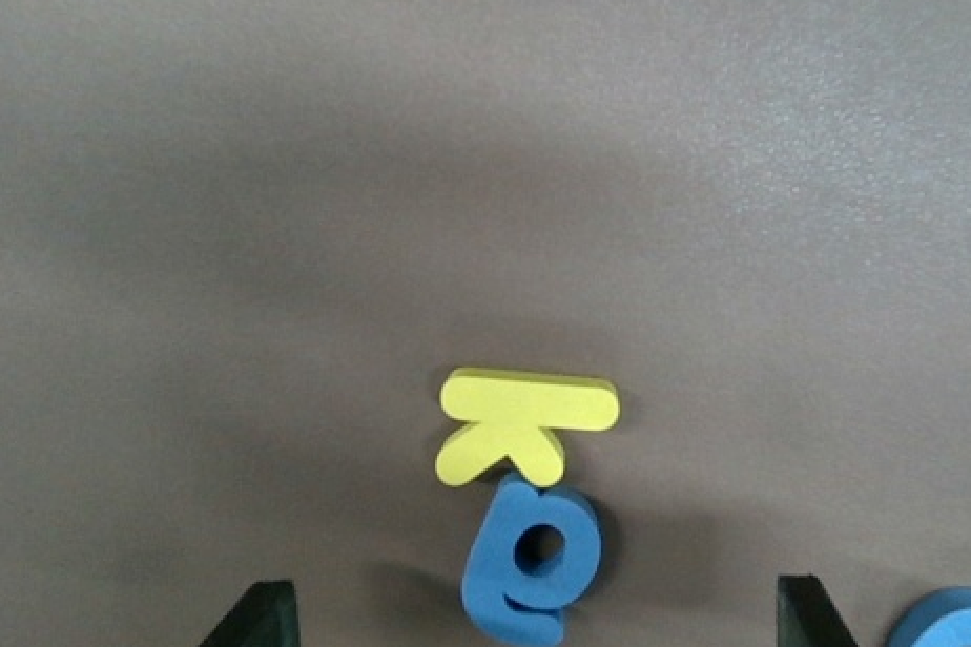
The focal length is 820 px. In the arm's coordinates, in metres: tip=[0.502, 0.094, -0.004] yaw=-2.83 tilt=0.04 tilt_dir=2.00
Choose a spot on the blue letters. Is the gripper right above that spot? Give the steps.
Blue letters: at (530, 561)
Spot straight below the gripper: (539, 591)
Error right in the image ≈ -0.003 m
Error up in the image ≈ 0.005 m
Image right, in the arm's axes = (cos(yaw), sin(yaw)) = (cos(-2.83), sin(-2.83)) = (-0.952, -0.307)
Image up, in the arm's axes = (-sin(yaw), cos(yaw)) = (0.307, -0.952)
Move = error right × image right + error up × image up = -0.003 × (-0.952, -0.307) + 0.005 × (0.307, -0.952) = (0.004, -0.004) m
Target = tip + move = (0.502, 0.094) + (0.004, -0.004) = (0.506, 0.090) m
Distance to move = √(0.004² + (-0.004)²) = 0.006 m
Lined up (within 0.02 m)? 0.006 < 0.02, so yes
